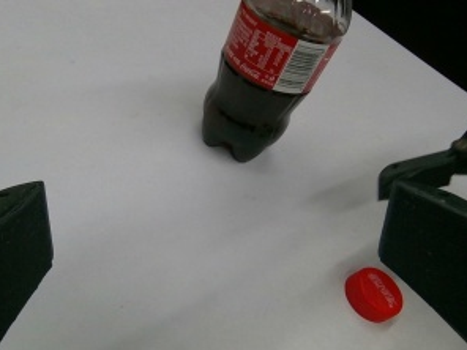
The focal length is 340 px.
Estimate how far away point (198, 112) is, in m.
0.272
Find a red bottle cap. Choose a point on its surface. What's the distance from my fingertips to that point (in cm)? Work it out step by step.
Where the fingertips would meet: at (223, 208), depth ≈ 11.2 cm
Red bottle cap: at (373, 289), depth ≈ 19.5 cm
Ahead = object depth − fingertip depth = 19.5 − 11.2 = 8.3 cm
Right of the fingertips ≈ 9.4 cm
Down from the fingertips ≈ 5.1 cm
Straight-line distance = √(ahead² + right² + down²) = √(8.3² + 9.4² + 5.1²) = 13.5 cm
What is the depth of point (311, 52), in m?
0.183
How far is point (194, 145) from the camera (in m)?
0.248
